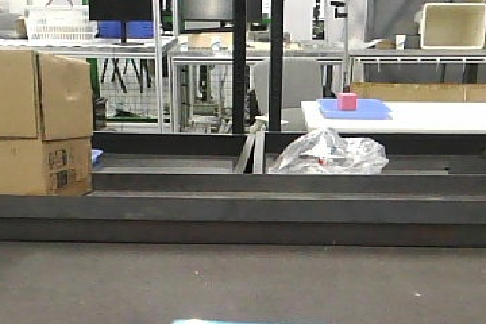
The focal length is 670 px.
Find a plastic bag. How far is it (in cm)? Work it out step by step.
Location: (317, 153)
Endpoints: (284, 151), (384, 151)
Apparent span = 384 − 284 = 100 px
Real span ≈ 24.7 cm
Depth = focal length × real span / apparent span = 670 × 24.7 / 100 = 165.5 cm
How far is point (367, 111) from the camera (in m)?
2.22
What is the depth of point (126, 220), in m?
1.03
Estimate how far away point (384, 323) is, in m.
0.79
